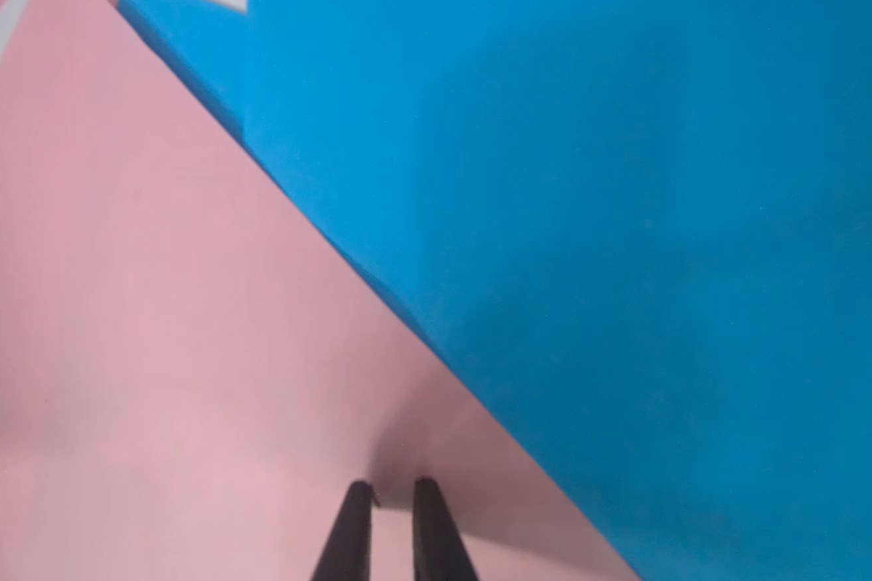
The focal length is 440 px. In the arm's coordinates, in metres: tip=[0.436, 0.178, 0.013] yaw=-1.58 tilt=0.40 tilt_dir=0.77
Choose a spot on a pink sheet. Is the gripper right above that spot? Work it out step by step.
Pink sheet: pixel (141, 383)
Going straight down, the gripper lands at: (413, 448)
Offset right in the picture ≈ -0.078 m
Offset up in the picture ≈ 0.007 m
Picture right, in the arm's axes = (cos(yaw), sin(yaw)) = (cos(-1.58), sin(-1.58)) = (-0.009, -1.000)
Picture up, in the arm's axes = (-sin(yaw), cos(yaw)) = (1.000, -0.009)
Move = offset right × picture right + offset up × picture up = -0.078 × (-0.009, -1.000) + 0.007 × (1.000, -0.009) = (0.008, 0.078) m
Target = tip + move = (0.436, 0.178) + (0.008, 0.078) = (0.444, 0.256) m
Distance to move = √(0.008² + 0.078²) = 0.078 m
Lined up (within 0.02 m)? 0.078 ≥ 0.02, so no
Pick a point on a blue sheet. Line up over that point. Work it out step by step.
Blue sheet: pixel (633, 81)
Going straight down, the gripper lands at: (413, 448)
Offset right in the picture ≈ 0.041 m
Offset up in the picture ≈ 0.079 m
Picture right, in the arm's axes = (cos(yaw), sin(yaw)) = (cos(-1.58), sin(-1.58)) = (-0.009, -1.000)
Picture up, in the arm's axes = (-sin(yaw), cos(yaw)) = (1.000, -0.009)
Move = offset right × picture right + offset up × picture up = 0.041 × (-0.009, -1.000) + 0.079 × (1.000, -0.009) = (0.079, -0.042) m
Target = tip + move = (0.436, 0.178) + (0.079, -0.042) = (0.515, 0.136) m
Distance to move = √(0.079² + (-0.042)²) = 0.089 m
Lined up to begin with (within 0.02 m)? 0.089 ≥ 0.02, so no
